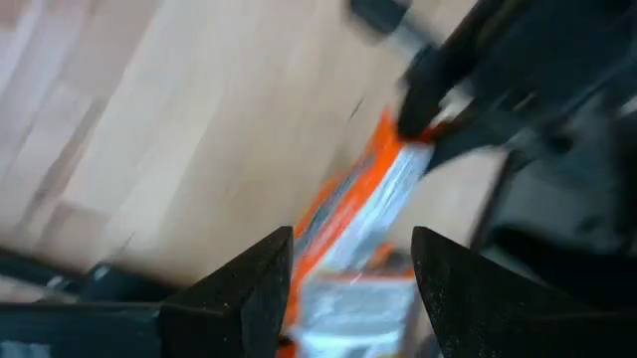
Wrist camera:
Query: Please give distance of point (54, 232) from point (17, 274). I need it in cm. Tell me briefly.
Result: A straight line from point (54, 232) to point (17, 274) would be 4.6 cm long.
Query: So how far away from us is point (19, 164) in this picture? I need it in cm. Tell me briefly.
Result: Point (19, 164) has a depth from the camera of 30.2 cm.
Query: I need to know which of point (479, 26) and point (31, 247) is farther from the camera. Tell me briefly.
Result: For point (479, 26) versus point (31, 247), the deeper object is point (31, 247).
Query: Point (74, 253) closer than 70 cm to the lens?
Result: yes
Query: Next, the distance between point (479, 26) and point (232, 82). I need it in cm. Tell me briefly.
Result: The straight-line distance between point (479, 26) and point (232, 82) is 25.4 cm.
Query: For this image, determine the depth of point (232, 82). I need it in cm. Tell me briefly.
Result: Relative to the camera, point (232, 82) sits at a depth of 35.1 cm.
Query: How far is point (74, 253) located from point (19, 164)? I need it in cm. Tell me briefly.
Result: Point (74, 253) and point (19, 164) are 9.7 cm apart.
